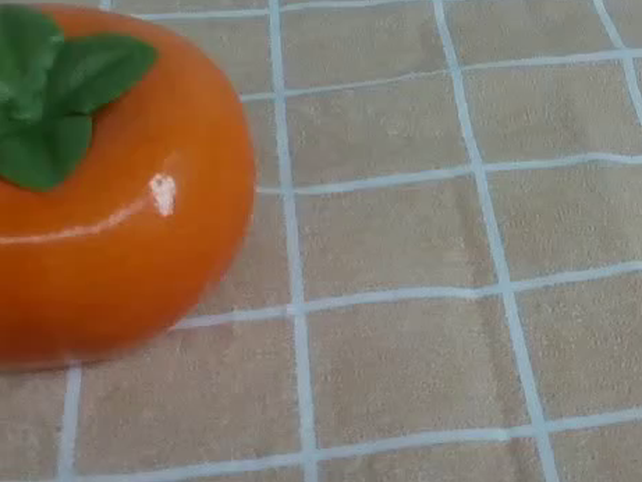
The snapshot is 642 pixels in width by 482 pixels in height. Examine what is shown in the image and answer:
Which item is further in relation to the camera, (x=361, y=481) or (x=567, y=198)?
(x=567, y=198)

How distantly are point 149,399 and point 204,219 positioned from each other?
0.142 ft

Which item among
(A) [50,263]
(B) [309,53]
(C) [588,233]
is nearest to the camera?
(A) [50,263]

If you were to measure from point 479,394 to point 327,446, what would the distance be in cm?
3.4

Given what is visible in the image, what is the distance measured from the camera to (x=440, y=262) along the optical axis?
29.4cm

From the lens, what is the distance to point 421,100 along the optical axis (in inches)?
13.24

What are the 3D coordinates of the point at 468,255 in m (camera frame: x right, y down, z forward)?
(0.035, 0.004, 0.295)

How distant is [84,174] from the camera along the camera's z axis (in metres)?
0.244

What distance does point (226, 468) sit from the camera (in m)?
0.259

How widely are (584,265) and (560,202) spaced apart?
0.021 meters

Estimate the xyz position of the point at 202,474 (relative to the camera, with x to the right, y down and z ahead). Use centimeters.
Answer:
(-2.3, 4.6, 25.8)

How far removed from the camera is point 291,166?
1.053ft

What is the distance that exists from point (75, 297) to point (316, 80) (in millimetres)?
123

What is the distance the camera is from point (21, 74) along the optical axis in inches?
10.31

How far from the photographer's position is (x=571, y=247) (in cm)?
29.5

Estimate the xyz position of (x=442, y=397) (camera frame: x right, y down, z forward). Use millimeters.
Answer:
(26, 33, 267)

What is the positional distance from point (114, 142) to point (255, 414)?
2.51 inches

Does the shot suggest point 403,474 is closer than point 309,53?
Yes

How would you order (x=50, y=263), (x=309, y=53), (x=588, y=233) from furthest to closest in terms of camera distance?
1. (x=309, y=53)
2. (x=588, y=233)
3. (x=50, y=263)

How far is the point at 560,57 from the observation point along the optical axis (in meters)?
0.347

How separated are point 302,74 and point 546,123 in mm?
69

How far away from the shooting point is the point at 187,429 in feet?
0.872

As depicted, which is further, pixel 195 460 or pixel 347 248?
pixel 347 248
